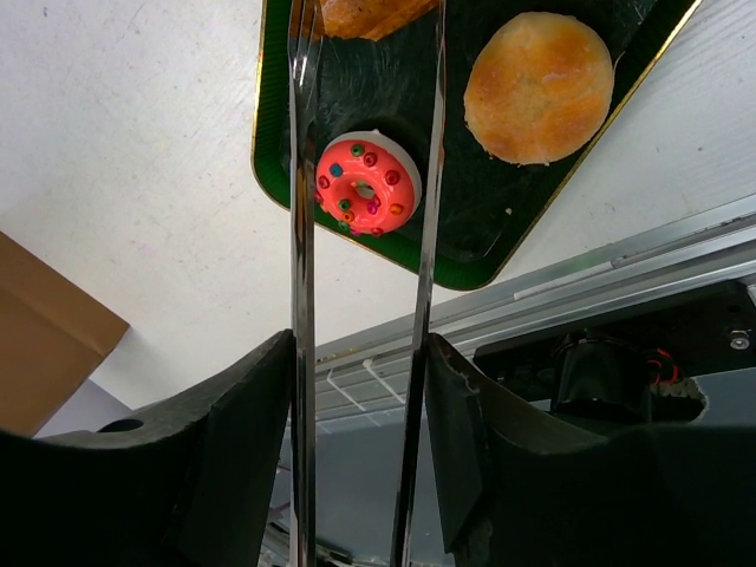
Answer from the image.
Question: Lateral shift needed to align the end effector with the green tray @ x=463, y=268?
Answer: right 6.6 cm

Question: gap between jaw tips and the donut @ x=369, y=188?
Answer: 16.7 cm

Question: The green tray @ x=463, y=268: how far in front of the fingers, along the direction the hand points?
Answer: 13.7 cm

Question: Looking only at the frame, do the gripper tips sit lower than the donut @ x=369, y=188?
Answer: yes

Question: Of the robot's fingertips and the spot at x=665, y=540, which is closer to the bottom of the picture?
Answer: the spot at x=665, y=540

